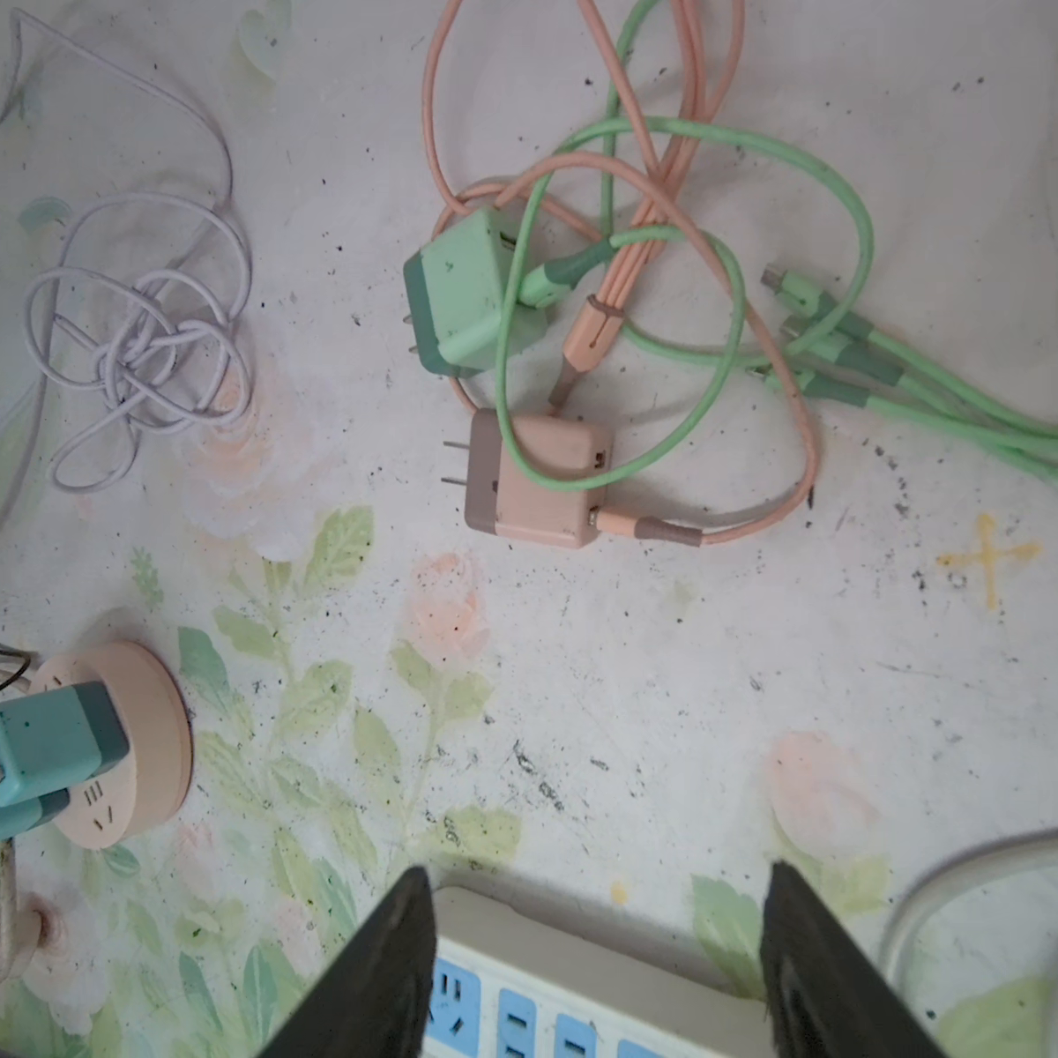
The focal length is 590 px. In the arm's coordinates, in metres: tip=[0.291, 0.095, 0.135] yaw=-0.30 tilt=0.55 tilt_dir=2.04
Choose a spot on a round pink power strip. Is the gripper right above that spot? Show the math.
Round pink power strip: at (135, 795)
Spot straight below the gripper: (741, 678)
Gap right in the image ≈ -0.298 m
Gap up in the image ≈ -0.083 m
Image right, in the arm's axes = (cos(yaw), sin(yaw)) = (cos(-0.30), sin(-0.30)) = (0.955, -0.296)
Image up, in the arm's axes = (-sin(yaw), cos(yaw)) = (0.296, 0.955)
Move = gap right × image right + gap up × image up = -0.298 × (0.955, -0.296) + (-0.083) × (0.296, 0.955) = (-0.309, 0.009) m
Target = tip + move = (0.291, 0.095) + (-0.309, 0.009) = (-0.018, 0.104) m
Distance to move = √((-0.309)² + 0.009²) = 0.309 m
Lined up (within 0.02 m)? 0.309 ≥ 0.02, so no
